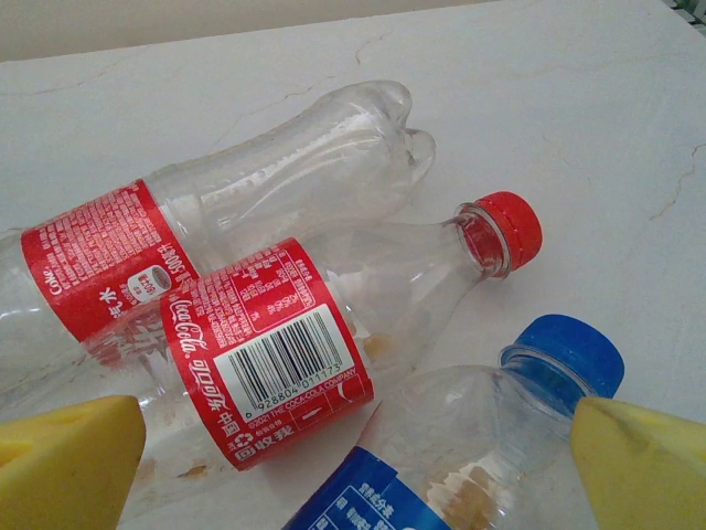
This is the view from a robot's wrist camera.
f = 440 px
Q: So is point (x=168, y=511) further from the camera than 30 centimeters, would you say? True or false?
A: False
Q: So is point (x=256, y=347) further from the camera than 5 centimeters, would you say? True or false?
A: True
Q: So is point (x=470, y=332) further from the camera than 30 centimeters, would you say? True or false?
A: False
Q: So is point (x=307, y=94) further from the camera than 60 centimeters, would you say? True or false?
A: False
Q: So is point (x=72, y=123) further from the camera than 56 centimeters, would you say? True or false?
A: False
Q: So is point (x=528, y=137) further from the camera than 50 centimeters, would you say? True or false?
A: False
